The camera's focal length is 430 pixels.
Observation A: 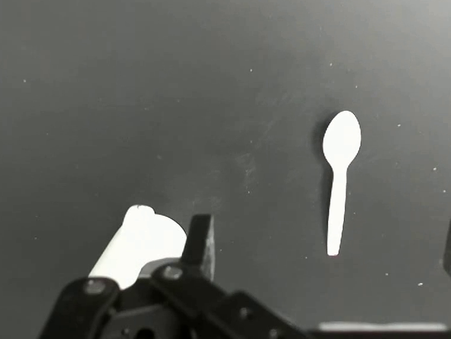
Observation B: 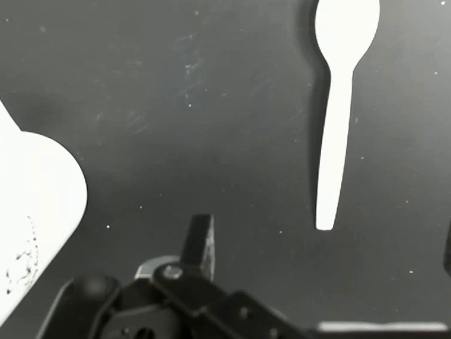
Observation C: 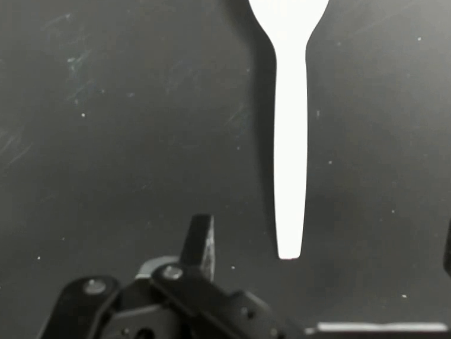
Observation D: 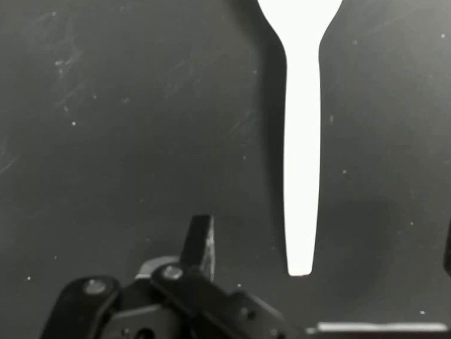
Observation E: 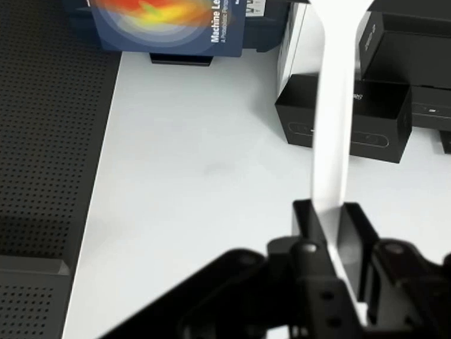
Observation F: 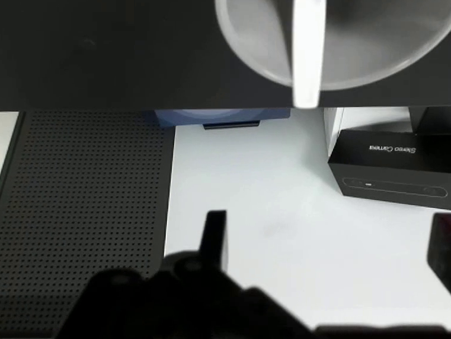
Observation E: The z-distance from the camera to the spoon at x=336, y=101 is 16.2 centimetres.
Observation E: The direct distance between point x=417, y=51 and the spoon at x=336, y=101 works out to 49.9 centimetres.
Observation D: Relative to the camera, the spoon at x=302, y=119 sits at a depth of 16.0 centimetres.
